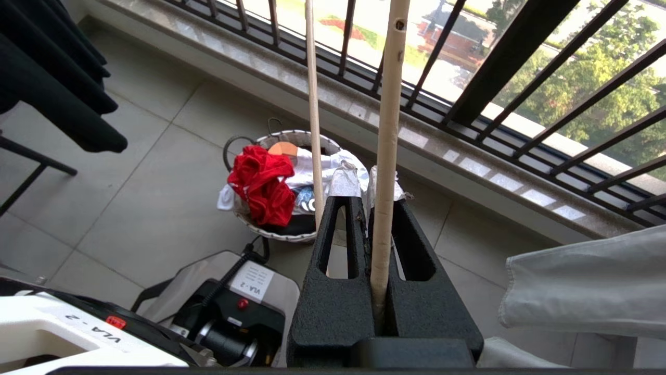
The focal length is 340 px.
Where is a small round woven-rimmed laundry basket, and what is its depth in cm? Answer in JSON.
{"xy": [297, 137], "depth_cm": 107.3}
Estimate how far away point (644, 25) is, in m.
0.635
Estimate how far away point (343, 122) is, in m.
1.219
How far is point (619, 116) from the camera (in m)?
0.825
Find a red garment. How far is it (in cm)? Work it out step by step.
Location: (267, 194)
Edge pixels: (230, 174), (294, 198)
Span in pixels = sqrt((294 - 230)^2 + (198 - 174)^2) = 68 px
Physical span ≈ 18.6 cm
Distance = focal length * physical span / span in pixels = 340 * 18.6 / 68 = 93.0 cm
